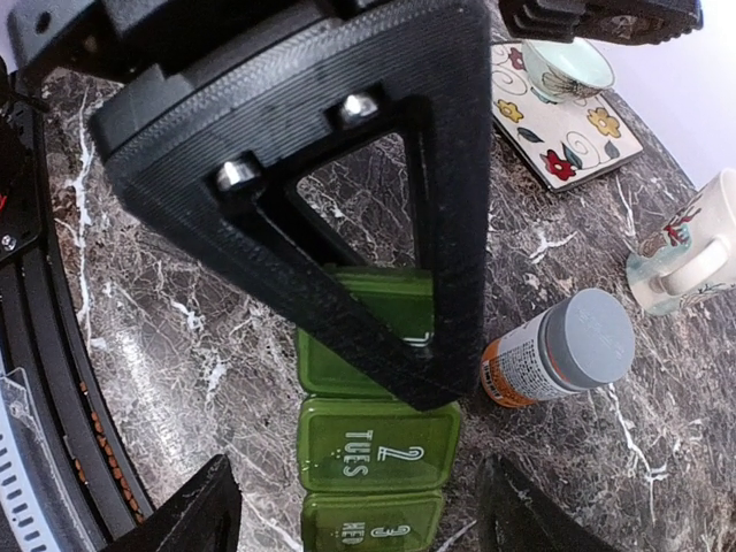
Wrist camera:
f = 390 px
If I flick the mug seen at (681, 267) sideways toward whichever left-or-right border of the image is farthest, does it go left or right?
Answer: left
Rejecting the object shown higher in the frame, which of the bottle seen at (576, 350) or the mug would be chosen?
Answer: the bottle
